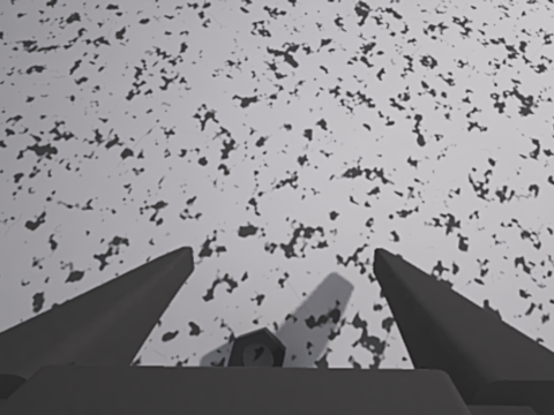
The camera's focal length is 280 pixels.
Operator: Distance of the nut at [257, 338] from the lens?
Robot: I'd estimate 5.4 inches.
Operator: Distance of pixel [16, 198] from the lens?
Robot: I'd estimate 7.1 inches.
Operator: Distance of pixel [241, 112] from the lens?
Robot: I'd estimate 7.5 inches.
Operator: Distance of pixel [444, 24] from the lens?
Robot: I'd estimate 8.1 inches.
